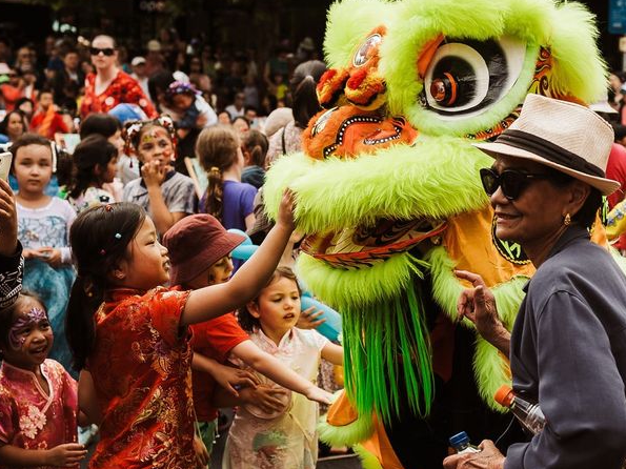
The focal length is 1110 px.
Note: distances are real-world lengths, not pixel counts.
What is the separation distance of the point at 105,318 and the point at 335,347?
4.00 ft

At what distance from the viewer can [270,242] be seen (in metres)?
3.24

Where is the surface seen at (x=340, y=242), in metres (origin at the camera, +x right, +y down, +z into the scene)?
(0.09, 0.02, 3.52)

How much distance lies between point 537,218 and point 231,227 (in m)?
3.80

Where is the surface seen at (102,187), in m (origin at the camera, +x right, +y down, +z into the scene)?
(-1.13, -0.26, 6.19)

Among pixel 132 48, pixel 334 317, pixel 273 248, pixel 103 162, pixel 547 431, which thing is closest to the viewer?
pixel 547 431

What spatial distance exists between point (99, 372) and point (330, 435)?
85cm

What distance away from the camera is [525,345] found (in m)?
2.31

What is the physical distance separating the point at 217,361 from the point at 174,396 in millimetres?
457

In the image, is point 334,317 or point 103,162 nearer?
point 334,317

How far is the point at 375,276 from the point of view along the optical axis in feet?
11.5

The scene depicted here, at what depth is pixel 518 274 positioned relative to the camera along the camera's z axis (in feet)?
11.3

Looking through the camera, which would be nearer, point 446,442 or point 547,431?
point 547,431

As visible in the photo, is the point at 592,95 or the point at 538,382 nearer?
the point at 538,382

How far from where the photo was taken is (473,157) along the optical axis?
3382 millimetres

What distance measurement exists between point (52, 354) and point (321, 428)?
244 cm

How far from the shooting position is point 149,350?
3.40m

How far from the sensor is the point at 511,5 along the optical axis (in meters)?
3.50

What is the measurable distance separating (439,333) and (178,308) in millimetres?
866

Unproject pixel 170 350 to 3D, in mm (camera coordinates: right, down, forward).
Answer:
(-422, 348, 3426)

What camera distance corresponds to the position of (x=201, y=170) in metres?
6.55

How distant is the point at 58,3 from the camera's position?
56.1 feet

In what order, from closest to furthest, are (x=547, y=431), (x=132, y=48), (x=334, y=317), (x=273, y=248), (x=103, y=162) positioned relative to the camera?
1. (x=547, y=431)
2. (x=273, y=248)
3. (x=334, y=317)
4. (x=103, y=162)
5. (x=132, y=48)
